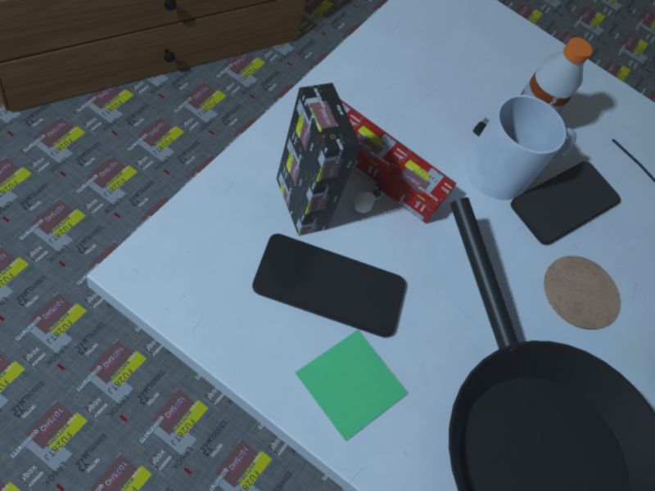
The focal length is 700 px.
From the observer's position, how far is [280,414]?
2.251ft

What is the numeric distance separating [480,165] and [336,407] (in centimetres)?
34.9

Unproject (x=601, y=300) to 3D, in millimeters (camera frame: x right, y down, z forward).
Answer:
(324, 65, 826)

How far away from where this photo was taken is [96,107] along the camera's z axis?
164.9cm

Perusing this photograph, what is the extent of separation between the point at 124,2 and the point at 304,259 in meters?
0.981

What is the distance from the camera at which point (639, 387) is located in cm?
78.5

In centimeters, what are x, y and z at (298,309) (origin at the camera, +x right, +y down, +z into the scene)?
(-3.1, 6.9, 74.4)

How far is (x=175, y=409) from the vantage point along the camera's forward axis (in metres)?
1.350

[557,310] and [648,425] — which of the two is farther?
[557,310]

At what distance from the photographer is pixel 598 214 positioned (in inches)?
35.02

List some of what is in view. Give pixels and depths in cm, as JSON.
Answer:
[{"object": "bulb", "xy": [366, 200], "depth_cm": 80.3}, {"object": "tile", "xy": [351, 384], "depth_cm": 71.4}, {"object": "phone", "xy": [565, 202], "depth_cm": 88.3}, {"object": "coaster", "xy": [581, 292], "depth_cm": 82.6}]

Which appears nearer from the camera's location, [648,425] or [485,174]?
[648,425]

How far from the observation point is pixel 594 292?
2.724 feet

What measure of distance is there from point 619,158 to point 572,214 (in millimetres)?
143

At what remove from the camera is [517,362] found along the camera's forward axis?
740 mm

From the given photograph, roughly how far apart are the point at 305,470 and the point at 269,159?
743mm

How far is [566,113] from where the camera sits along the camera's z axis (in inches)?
38.31

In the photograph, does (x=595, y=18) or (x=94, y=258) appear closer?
(x=94, y=258)
